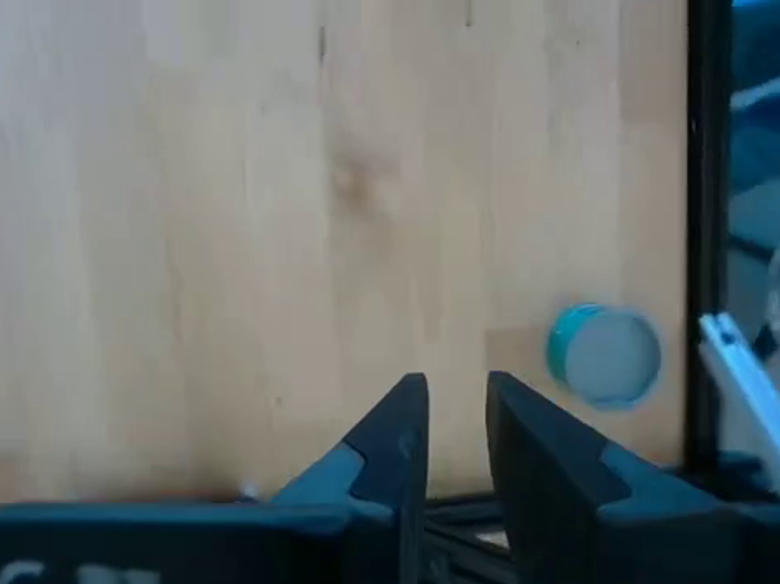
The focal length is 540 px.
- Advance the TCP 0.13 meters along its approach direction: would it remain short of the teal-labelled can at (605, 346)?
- Yes.
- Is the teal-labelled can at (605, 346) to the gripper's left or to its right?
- Pretty sure it's right.
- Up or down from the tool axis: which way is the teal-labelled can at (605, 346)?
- It's down in the gripper's frame.
